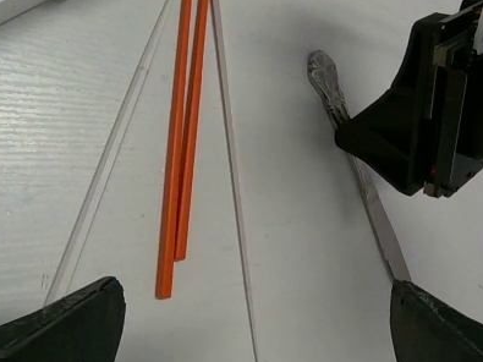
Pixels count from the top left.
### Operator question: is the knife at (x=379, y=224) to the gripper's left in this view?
No.

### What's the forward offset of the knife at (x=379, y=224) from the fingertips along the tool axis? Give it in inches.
6.5 in.

